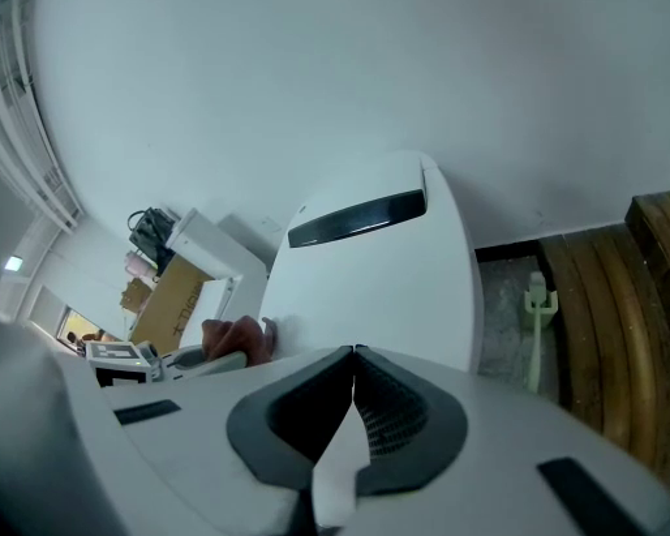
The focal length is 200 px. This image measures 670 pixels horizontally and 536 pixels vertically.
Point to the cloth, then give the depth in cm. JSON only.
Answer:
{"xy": [235, 335], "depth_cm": 25.0}

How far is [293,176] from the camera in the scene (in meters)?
0.54

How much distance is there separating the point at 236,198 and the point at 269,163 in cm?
26.2

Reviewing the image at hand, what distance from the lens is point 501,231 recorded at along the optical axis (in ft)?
1.52

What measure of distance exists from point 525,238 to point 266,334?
0.75 metres

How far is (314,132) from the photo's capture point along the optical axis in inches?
15.92

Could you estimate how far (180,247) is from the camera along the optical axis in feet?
2.46

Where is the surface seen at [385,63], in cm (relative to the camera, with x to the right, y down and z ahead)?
(8.1, -36.9, 23.9)

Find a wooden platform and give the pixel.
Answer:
(648, 327)

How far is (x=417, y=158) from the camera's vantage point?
30.3cm

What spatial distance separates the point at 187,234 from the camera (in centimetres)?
64.6

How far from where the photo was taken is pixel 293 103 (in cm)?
35.5

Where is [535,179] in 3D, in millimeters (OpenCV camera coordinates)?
(474, -202, 300)

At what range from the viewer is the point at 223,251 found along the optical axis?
2.480 ft

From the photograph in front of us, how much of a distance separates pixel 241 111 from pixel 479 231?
74.7 cm

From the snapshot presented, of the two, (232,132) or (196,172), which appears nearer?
(232,132)

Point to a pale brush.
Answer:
(537, 324)

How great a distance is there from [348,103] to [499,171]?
37.9 centimetres

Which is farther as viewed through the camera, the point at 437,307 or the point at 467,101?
the point at 467,101

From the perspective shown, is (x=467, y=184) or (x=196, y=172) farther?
(x=196, y=172)
